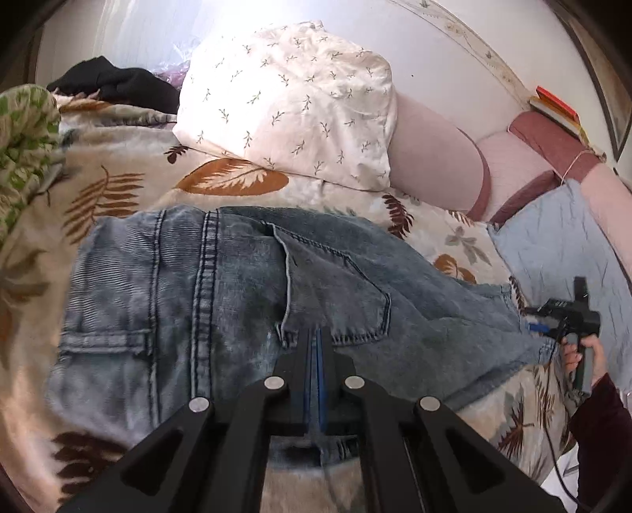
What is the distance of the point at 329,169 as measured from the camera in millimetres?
367

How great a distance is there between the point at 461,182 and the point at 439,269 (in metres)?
0.345

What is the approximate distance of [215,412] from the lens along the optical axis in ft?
0.202

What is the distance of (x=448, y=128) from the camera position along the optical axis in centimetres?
48.2

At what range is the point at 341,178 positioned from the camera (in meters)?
0.382

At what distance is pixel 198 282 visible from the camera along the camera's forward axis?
134 mm

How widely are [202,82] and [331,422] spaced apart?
0.428 meters

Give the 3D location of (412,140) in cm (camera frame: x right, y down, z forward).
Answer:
(22.1, -28.4, 44.0)

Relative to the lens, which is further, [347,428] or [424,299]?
[424,299]

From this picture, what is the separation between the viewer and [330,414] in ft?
0.211

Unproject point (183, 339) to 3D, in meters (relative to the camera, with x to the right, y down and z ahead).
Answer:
(-0.072, 0.038, 0.119)

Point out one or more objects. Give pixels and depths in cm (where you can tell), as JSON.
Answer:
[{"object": "cream leaf-print blanket", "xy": [130, 165], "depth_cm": 24.2}, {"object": "white sprigged pillow", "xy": [292, 102], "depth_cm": 28.6}, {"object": "pale blue quilt", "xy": [553, 245]}, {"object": "black garment", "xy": [114, 82]}, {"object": "green-patterned blanket", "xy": [23, 137]}, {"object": "pink bolster", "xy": [431, 158], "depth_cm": 46.7}]

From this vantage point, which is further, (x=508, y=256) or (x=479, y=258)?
(x=508, y=256)

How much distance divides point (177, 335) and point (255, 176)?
0.270m

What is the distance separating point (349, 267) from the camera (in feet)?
0.785

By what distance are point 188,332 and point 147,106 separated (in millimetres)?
425

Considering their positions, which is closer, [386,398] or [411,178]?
[386,398]

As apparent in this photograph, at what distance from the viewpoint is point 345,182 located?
390mm
